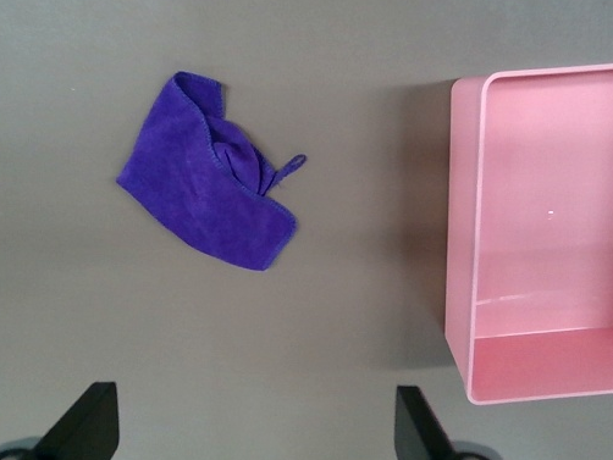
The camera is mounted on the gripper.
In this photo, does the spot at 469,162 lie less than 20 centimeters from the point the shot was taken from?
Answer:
No
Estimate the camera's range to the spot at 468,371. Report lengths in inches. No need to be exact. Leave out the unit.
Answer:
19
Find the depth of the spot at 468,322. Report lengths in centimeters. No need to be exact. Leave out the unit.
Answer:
47
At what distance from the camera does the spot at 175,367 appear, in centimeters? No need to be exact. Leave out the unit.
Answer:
57
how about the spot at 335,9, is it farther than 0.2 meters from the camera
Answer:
Yes
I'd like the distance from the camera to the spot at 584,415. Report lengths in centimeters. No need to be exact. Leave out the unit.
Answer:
62
